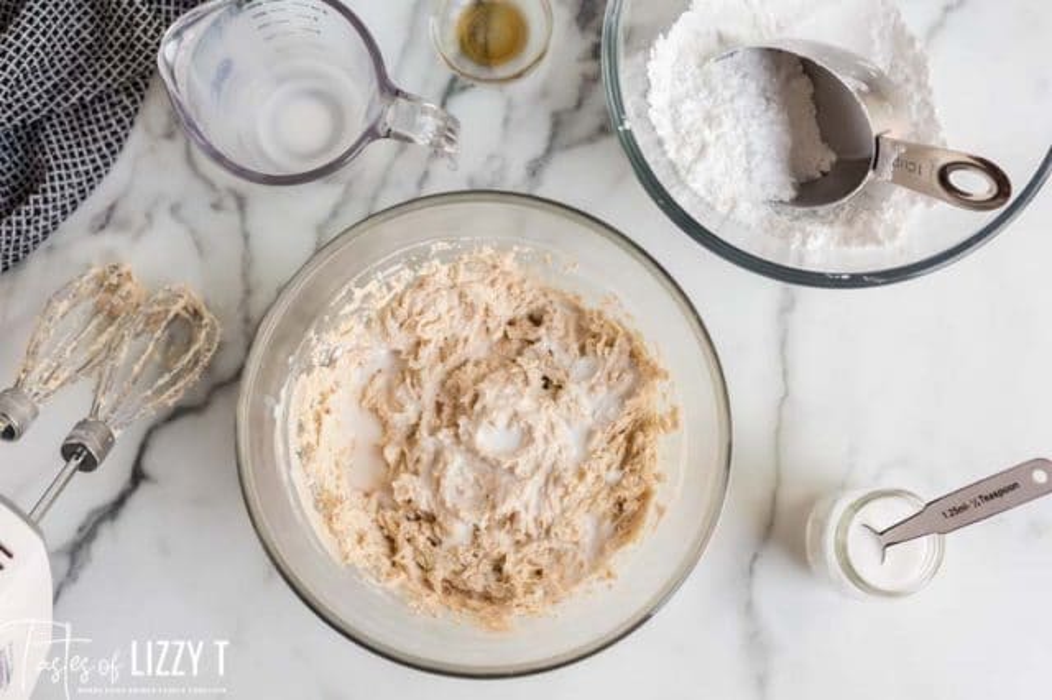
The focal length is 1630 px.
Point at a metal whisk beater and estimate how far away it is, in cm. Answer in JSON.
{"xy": [138, 378], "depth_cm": 78.4}
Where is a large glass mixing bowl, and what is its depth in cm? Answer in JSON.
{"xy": [592, 281], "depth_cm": 79.4}
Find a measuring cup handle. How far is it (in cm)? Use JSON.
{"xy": [941, 173], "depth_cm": 72.6}
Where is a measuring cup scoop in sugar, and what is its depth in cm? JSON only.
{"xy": [878, 135], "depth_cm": 76.8}
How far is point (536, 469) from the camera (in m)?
0.78
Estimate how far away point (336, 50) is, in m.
0.78
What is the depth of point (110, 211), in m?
0.79
